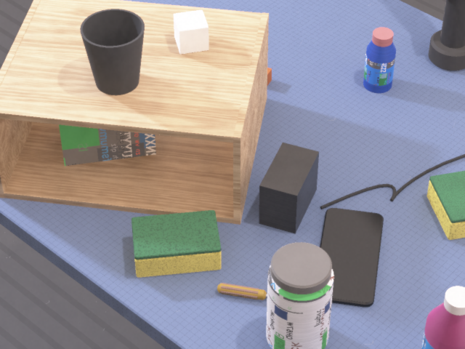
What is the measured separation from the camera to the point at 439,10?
11.412 feet

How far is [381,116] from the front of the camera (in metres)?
1.70

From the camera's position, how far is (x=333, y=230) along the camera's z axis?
4.985 feet

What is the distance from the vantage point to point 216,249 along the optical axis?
57.20 inches

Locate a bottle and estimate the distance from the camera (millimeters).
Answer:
(380, 61), 1691 millimeters

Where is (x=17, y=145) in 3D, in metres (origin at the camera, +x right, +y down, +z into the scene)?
(-0.299, -0.040, 1.606)

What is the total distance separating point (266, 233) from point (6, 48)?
2004 mm

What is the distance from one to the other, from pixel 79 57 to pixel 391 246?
484 millimetres

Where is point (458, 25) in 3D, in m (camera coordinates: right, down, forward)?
(0.336, -0.223, 1.724)

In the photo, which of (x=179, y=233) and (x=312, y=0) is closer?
(x=179, y=233)

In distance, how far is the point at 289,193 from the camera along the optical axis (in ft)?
4.85

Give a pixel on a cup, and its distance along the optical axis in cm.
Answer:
(114, 61), 144.1 cm

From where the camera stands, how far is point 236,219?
1.53m

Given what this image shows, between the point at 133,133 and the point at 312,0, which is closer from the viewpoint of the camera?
the point at 133,133

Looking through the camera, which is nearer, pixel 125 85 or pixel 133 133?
pixel 125 85

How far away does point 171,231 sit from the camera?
1.48 metres

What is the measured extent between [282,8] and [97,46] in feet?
1.77

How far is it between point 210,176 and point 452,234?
1.105 feet

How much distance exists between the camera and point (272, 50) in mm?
1809
